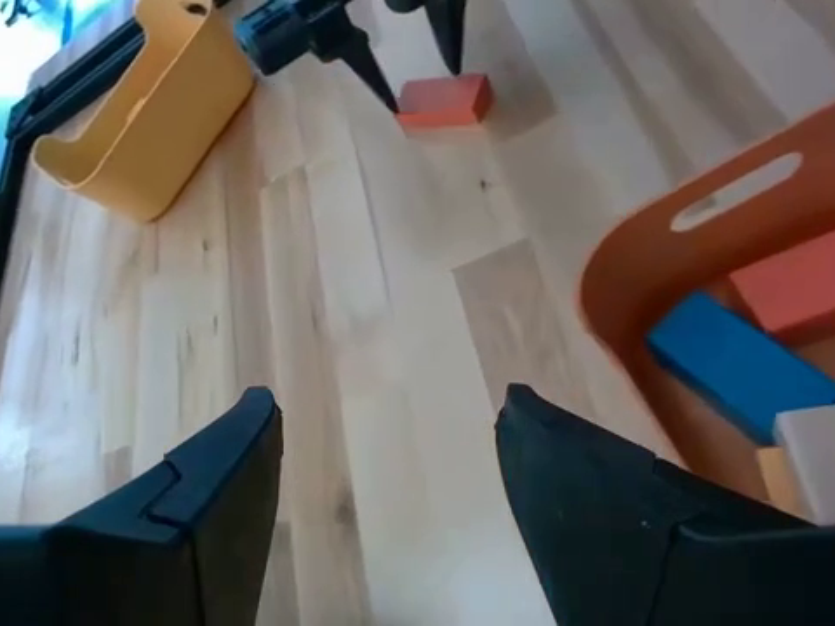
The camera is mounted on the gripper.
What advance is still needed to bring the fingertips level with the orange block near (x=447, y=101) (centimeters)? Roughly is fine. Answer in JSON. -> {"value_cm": 30}
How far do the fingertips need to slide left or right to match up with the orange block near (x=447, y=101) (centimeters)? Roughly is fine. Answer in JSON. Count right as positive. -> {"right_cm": 6}
